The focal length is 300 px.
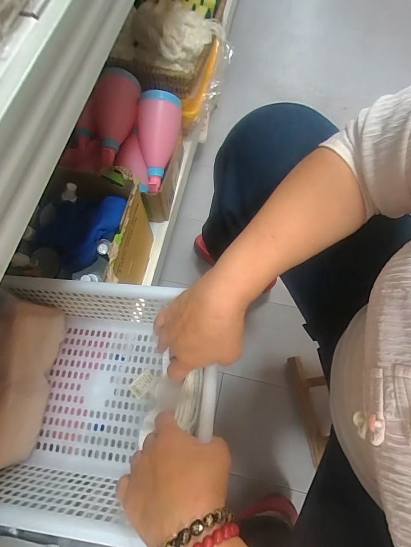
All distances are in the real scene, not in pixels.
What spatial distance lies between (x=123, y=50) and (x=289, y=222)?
1.913 feet

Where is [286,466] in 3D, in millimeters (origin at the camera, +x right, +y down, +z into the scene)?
(177, 424, 654)

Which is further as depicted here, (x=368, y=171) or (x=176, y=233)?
(x=176, y=233)

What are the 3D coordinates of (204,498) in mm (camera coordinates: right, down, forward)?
(-1, 175, 232)

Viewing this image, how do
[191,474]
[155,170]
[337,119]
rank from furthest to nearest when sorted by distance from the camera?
[337,119], [155,170], [191,474]

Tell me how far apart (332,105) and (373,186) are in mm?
950

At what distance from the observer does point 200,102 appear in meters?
0.671

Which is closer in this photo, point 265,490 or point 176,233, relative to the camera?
point 265,490

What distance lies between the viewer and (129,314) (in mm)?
424

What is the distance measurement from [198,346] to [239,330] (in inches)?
1.74

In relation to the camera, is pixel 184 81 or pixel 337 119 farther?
pixel 337 119

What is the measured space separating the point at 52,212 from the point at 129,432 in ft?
1.189

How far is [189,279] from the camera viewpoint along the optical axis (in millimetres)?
894

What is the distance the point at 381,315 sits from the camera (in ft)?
0.778

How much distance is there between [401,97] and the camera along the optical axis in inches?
10.01

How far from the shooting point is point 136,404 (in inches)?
16.09

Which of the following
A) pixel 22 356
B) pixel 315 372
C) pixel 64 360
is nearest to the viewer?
pixel 22 356

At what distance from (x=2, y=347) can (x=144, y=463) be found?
8.71 inches

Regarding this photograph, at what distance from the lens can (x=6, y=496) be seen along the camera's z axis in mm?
320

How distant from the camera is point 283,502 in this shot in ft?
1.886

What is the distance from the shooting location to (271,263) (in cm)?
29.4

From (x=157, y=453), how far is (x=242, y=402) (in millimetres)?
467

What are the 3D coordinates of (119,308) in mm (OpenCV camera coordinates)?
(-119, 48, 412)
